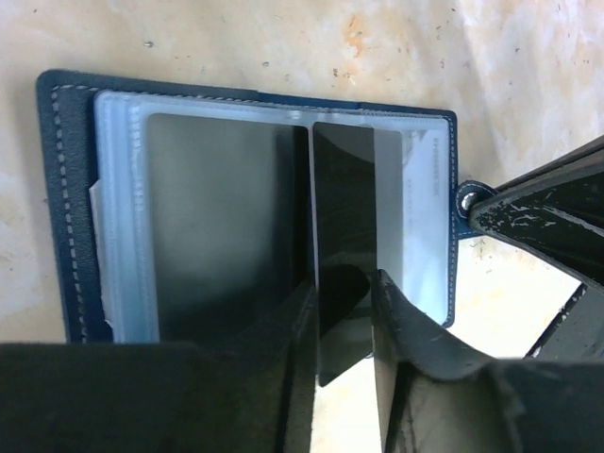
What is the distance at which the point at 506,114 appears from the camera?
0.208 metres

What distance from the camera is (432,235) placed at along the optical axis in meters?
0.176

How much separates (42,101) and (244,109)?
0.050 metres

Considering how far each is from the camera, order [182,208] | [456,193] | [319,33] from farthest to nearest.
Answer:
[456,193], [319,33], [182,208]

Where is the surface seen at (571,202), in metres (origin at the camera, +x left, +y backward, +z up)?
(-0.108, -0.152, 0.010)

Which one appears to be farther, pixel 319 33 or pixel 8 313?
pixel 319 33

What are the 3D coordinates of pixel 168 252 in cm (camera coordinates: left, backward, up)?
(3.6, -11.6, -0.7)

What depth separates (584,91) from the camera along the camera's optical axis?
0.813 ft

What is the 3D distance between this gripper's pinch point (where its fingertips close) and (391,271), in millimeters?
26

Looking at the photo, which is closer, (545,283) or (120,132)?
(120,132)

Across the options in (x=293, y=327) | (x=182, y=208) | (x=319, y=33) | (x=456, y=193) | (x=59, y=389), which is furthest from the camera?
(x=456, y=193)

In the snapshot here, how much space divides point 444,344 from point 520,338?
194 millimetres

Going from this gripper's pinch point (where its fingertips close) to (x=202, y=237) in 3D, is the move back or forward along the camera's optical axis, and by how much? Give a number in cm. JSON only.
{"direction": "back", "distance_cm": 2.8}

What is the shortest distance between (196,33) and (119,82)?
1.13 inches

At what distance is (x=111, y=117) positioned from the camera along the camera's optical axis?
0.105 m

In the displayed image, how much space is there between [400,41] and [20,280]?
0.156 m

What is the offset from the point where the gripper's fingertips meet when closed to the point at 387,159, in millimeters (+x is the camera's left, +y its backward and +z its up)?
(-17, -9, 46)

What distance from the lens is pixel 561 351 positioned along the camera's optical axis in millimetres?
260

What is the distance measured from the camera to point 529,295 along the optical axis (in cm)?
23.7

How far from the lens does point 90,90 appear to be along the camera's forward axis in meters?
0.110

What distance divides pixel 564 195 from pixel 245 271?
12.8 cm

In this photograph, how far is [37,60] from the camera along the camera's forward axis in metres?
0.109

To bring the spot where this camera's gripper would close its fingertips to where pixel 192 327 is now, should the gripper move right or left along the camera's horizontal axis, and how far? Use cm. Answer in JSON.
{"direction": "left", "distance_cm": 4.8}

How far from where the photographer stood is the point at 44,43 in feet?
0.359

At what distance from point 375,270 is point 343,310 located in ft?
0.067

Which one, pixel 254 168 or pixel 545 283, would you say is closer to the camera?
pixel 254 168

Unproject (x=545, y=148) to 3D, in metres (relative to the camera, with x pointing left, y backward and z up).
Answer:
(-0.146, -0.230, 0.047)
